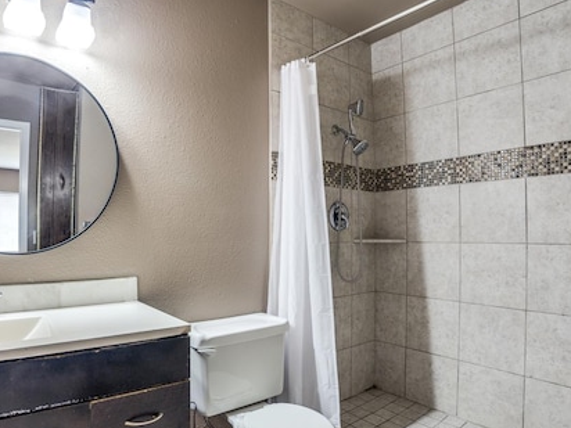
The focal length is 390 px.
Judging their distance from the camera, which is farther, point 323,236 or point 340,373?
point 340,373

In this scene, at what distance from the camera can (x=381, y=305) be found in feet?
8.91

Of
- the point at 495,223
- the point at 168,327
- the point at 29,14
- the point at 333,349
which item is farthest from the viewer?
the point at 495,223

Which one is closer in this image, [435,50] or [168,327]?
[168,327]

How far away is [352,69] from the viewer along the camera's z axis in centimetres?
271

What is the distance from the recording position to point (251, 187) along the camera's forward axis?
6.87ft

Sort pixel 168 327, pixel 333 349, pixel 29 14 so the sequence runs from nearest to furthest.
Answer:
1. pixel 168 327
2. pixel 29 14
3. pixel 333 349

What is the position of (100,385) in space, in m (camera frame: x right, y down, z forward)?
(-0.54, 0.50, 1.03)

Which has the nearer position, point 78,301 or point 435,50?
point 78,301

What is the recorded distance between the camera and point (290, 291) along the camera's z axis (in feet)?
6.45

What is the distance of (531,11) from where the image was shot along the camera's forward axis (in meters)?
2.21

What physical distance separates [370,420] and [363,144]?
63.2 inches

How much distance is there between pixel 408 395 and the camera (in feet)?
8.34

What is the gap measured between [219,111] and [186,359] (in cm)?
127

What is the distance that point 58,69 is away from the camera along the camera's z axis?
148cm

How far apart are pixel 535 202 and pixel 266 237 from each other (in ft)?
4.55

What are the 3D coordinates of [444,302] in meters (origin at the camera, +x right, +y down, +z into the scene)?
(0.94, 0.54, 2.43)

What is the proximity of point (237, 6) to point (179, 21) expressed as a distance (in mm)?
384

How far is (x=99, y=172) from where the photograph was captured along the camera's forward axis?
1.57 m

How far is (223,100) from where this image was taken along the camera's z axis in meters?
2.01

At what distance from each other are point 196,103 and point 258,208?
635mm

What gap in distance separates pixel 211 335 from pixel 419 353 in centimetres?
154

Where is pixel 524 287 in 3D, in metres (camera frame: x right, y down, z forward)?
(1.23, 0.39, 2.15)
